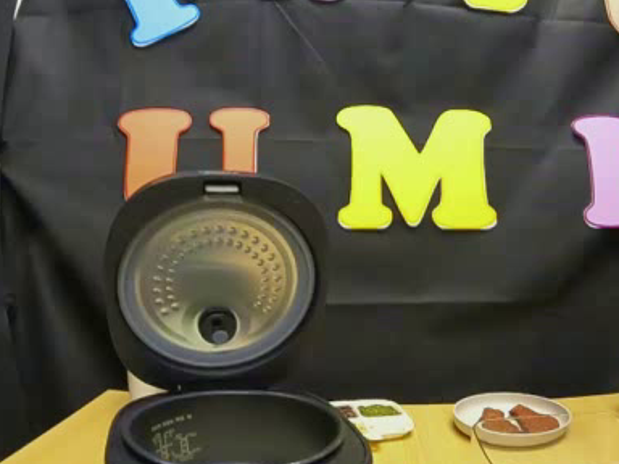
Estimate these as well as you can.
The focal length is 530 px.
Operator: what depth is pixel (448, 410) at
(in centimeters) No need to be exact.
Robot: About 87 cm
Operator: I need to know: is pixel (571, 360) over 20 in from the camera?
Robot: Yep
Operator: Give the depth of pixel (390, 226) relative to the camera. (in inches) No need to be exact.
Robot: About 43 in
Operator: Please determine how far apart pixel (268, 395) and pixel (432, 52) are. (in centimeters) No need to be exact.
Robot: About 96 cm
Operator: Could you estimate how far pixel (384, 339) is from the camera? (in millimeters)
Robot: About 1054 mm
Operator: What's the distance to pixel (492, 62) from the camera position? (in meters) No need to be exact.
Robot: About 1.11 m
